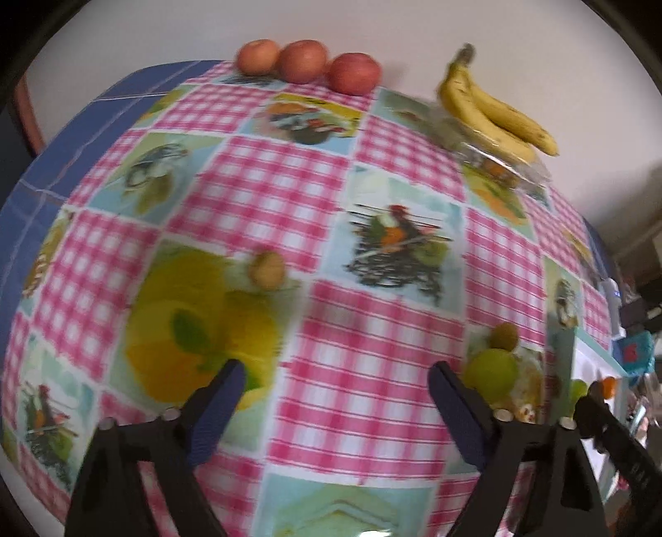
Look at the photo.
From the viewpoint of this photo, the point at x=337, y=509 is 4.4 inches away.
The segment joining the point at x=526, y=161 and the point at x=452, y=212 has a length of 6.4 inches.
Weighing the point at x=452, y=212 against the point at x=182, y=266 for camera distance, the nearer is the point at x=182, y=266.
